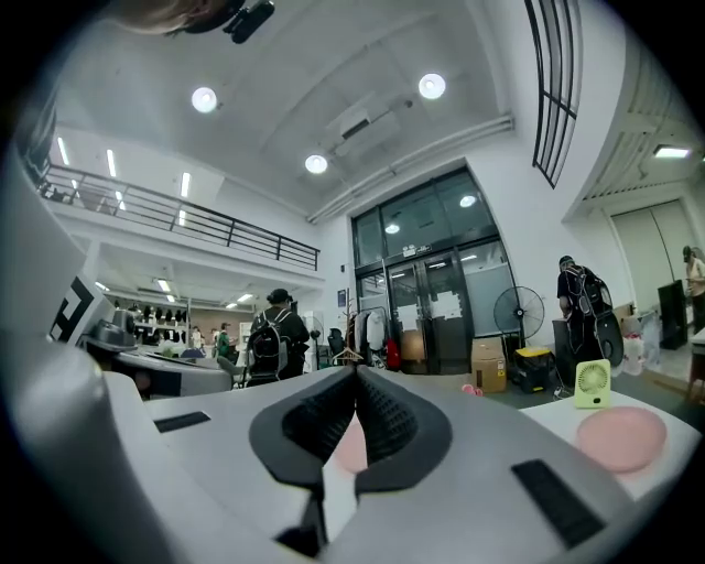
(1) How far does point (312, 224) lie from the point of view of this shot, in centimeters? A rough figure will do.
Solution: 611 cm
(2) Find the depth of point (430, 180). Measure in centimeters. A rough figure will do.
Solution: 408 cm
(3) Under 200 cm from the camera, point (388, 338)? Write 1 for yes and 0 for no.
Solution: 0
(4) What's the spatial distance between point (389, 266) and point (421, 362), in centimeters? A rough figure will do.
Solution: 258 cm
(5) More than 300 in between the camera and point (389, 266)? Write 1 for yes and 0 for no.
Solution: 0
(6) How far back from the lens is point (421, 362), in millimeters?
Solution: 3574 mm
